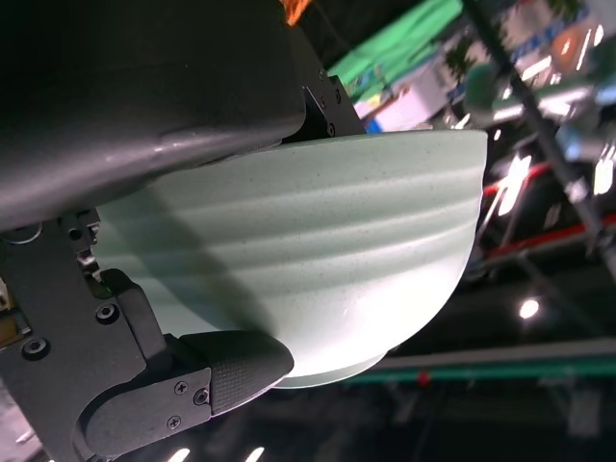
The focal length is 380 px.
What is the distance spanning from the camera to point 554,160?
0.714 meters

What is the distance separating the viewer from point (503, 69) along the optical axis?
0.652 meters

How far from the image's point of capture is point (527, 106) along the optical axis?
67.5 cm

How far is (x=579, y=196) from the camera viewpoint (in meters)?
0.735

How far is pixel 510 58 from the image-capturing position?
65.2 centimetres
